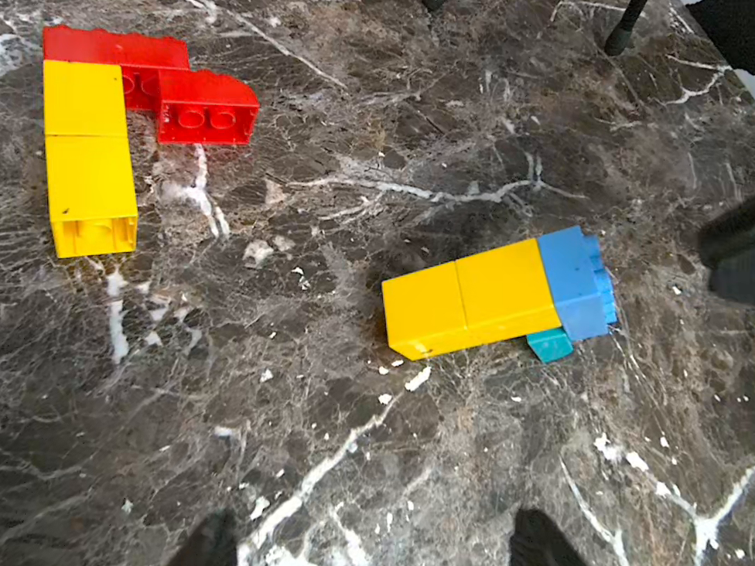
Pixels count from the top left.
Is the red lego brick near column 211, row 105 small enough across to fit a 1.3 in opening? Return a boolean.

False

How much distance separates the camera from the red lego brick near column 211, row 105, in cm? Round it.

26 cm

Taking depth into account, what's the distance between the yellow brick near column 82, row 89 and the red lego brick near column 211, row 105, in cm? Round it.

6 cm

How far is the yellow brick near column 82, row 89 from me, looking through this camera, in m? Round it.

0.23 m

